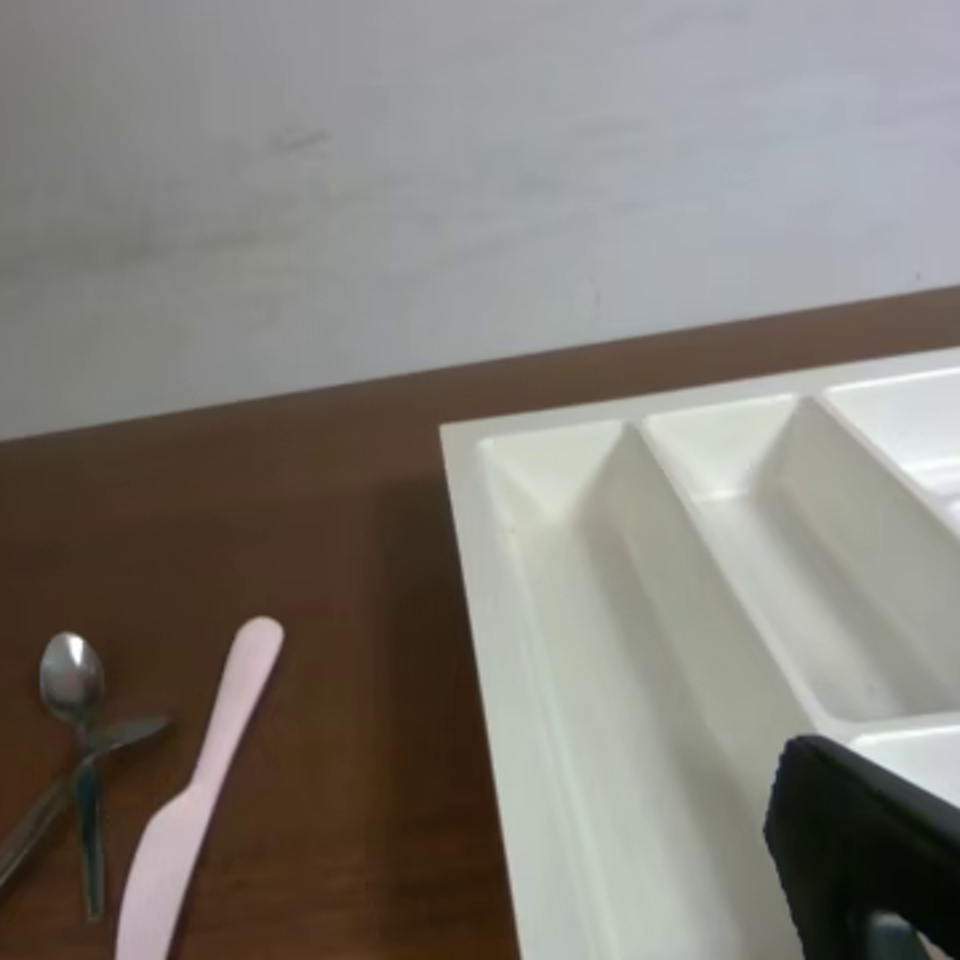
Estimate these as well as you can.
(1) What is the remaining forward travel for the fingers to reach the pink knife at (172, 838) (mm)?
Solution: 148 millimetres
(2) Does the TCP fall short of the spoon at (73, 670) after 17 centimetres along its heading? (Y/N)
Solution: Y
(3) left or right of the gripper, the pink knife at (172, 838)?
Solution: left
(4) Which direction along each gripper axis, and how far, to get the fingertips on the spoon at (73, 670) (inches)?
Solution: left 5.0 inches / down 6.4 inches / forward 8.8 inches
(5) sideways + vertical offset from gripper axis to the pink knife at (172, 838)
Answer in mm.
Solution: left 70 millimetres / down 176 millimetres
